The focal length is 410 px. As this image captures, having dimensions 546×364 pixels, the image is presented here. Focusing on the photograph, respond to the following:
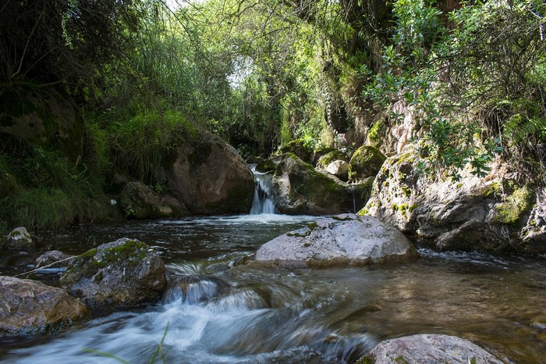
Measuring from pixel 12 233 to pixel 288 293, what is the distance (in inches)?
161

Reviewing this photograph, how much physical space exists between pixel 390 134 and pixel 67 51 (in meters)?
7.40

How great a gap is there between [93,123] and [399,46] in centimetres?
660

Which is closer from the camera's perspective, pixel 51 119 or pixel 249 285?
pixel 249 285

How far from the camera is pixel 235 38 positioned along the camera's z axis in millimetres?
10875

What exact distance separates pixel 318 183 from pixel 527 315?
6838 mm

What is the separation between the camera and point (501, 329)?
8.72 ft

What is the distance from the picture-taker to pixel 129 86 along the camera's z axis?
21.3 ft

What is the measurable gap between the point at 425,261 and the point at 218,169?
6317 mm

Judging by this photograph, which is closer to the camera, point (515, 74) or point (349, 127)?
point (515, 74)

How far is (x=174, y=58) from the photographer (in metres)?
5.71

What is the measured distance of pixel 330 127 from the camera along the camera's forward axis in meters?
12.9

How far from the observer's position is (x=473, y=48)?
446cm

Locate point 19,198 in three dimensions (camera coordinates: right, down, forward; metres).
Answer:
(-3.96, 0.26, 6.37)

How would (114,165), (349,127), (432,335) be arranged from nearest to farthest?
(432,335) → (114,165) → (349,127)

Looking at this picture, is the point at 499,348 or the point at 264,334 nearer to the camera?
the point at 499,348

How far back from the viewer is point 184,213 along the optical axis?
9.42 metres

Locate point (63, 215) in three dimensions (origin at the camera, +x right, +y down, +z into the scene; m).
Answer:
(-3.52, 0.57, 6.85)

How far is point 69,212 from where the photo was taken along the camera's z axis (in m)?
6.92

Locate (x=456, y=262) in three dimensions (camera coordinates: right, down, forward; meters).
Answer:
(2.10, 0.92, 4.66)

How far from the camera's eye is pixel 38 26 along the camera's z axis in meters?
6.10

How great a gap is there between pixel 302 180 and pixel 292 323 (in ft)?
22.3

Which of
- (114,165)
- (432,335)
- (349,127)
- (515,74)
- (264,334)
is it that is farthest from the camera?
(349,127)
